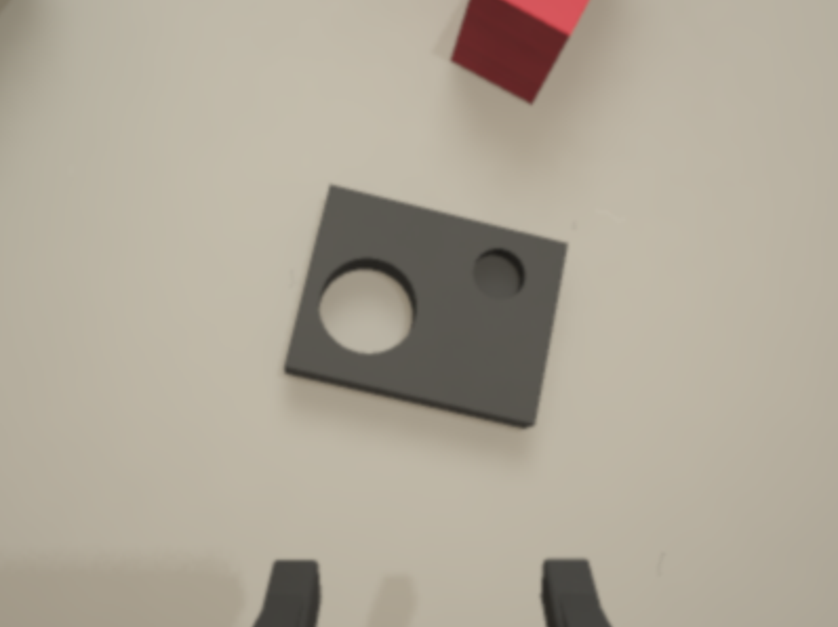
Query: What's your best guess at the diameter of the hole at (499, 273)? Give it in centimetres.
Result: about 1.7 cm
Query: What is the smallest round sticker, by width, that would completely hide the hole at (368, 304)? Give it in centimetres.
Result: about 3.1 cm
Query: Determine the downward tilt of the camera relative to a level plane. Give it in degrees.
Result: about 75 deg
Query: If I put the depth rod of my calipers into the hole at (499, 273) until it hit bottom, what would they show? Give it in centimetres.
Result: about 0.8 cm
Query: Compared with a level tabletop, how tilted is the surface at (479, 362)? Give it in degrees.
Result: about 0 deg
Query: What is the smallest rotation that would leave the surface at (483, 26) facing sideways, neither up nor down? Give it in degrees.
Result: about 0 deg
